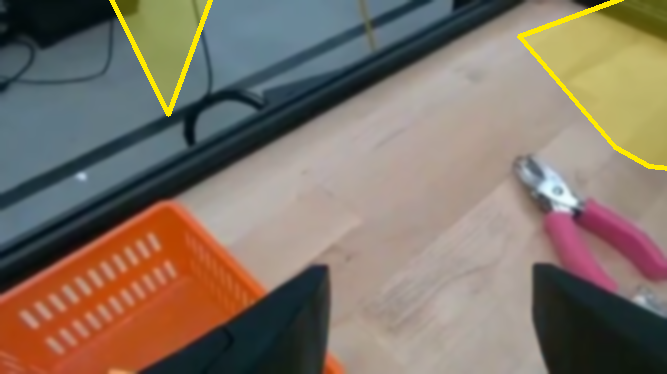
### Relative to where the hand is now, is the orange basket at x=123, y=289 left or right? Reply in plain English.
With respect to the fingers, the orange basket at x=123, y=289 is located on the left.

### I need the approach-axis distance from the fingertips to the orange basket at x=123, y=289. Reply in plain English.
Depth-wise, along the approach, the orange basket at x=123, y=289 lies in front of the fingers by 6 inches.

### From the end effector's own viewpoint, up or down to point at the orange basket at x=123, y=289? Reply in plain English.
Per the wrist feed, pointing the jaws at the orange basket at x=123, y=289 needs a move down.

